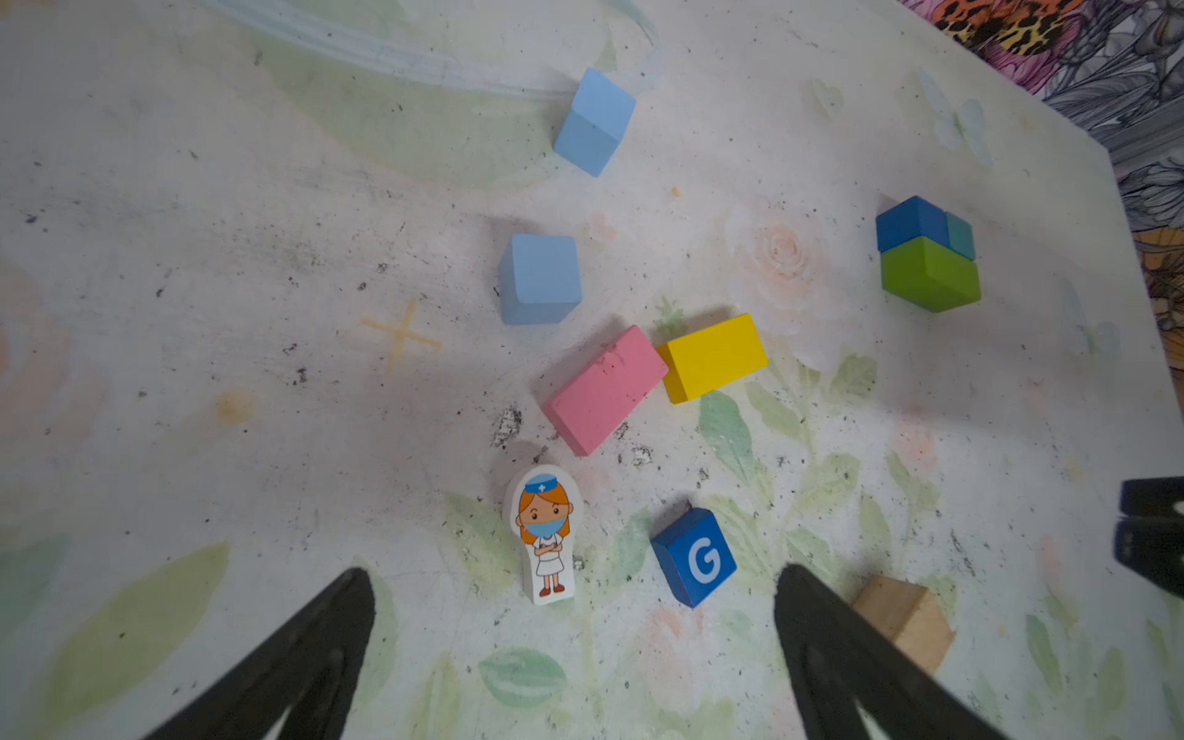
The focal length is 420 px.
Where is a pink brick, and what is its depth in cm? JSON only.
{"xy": [589, 407], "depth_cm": 18.9}
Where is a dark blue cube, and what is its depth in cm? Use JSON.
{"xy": [697, 561], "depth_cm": 19.2}
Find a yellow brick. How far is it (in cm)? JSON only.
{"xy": [709, 358], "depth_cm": 22.0}
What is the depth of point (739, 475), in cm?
22.9
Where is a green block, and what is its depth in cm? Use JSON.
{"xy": [927, 273], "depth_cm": 28.5}
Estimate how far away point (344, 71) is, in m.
0.198
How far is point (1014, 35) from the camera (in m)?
0.478
